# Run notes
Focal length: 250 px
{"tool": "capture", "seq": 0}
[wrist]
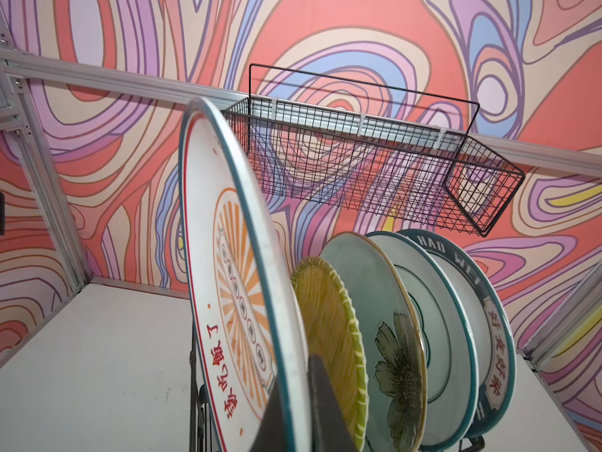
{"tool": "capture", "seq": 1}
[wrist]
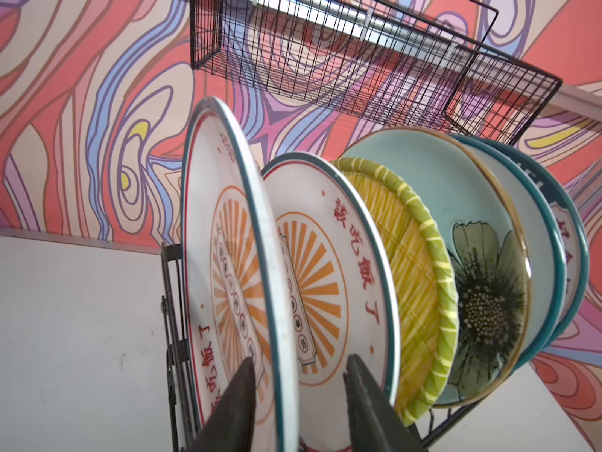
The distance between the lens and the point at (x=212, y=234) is nineteen centimetres.
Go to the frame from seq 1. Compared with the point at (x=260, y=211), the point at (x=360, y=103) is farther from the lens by thirty-seven centimetres.
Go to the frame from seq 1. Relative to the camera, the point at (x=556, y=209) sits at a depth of eighteen centimetres.
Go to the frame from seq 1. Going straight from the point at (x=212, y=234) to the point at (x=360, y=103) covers thirty-seven centimetres.
